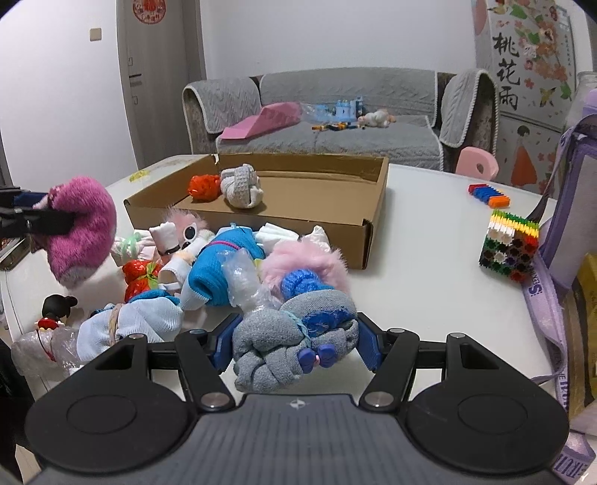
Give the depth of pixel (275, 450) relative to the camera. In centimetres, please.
Looking through the camera, pixel (275, 450) is about 4.1 cm away.

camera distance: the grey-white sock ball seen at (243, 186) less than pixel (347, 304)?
no

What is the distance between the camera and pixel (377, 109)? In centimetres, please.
Relative to the camera, pixel (377, 109) sits at a depth of 143.7 cm.

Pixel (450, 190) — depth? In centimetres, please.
Looking through the camera, pixel (450, 190) is about 40.1 cm away.

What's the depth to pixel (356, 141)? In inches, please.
Relative to the camera, pixel (356, 141) sits at a depth of 44.1 in.

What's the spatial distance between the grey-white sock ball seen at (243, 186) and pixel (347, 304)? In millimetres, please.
Measured point to point, the grey-white sock ball seen at (243, 186) and pixel (347, 304) are 251 mm apart.

